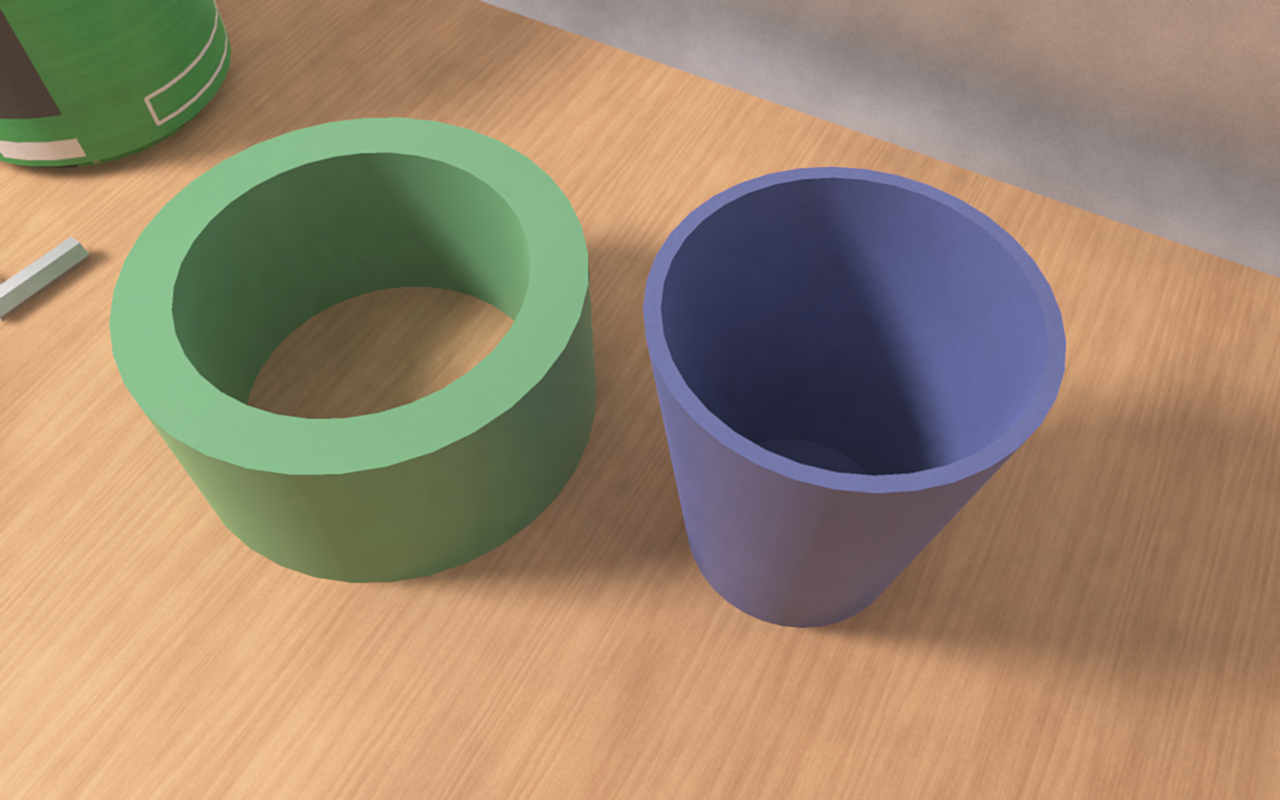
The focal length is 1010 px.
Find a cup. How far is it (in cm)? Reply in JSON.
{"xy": [840, 379], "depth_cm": 22.8}
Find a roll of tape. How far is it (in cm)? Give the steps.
Pixel: (323, 252)
Edge pixels: (245, 150), (517, 532)
Span in the image = sqrt((517 - 245)^2 + (532 - 150)^2) = 469 px
Actual span: about 11.1 cm
Distance = focal length * actual span / span in the image = 1010 * 11.1 / 469 = 23.9 cm
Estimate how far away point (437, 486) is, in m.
0.20
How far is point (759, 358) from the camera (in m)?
0.22
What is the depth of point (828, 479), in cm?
15.3
